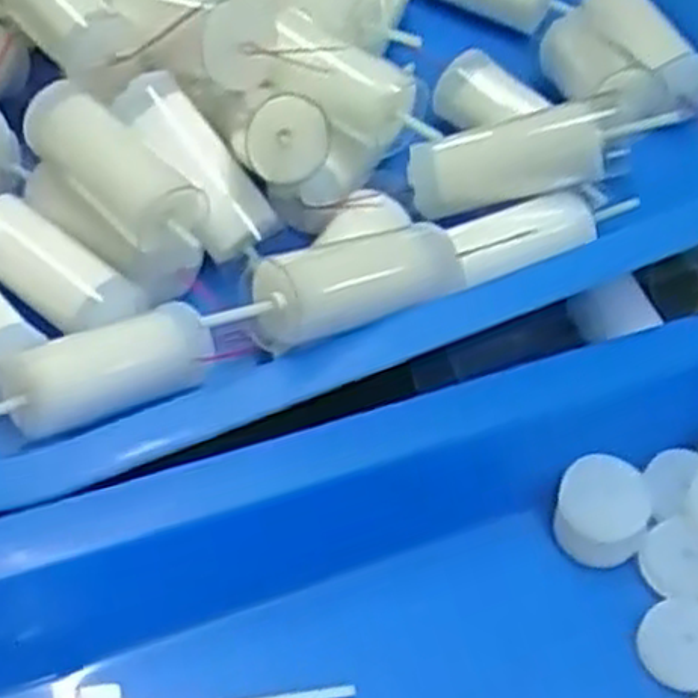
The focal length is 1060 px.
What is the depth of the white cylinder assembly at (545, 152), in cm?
27.7
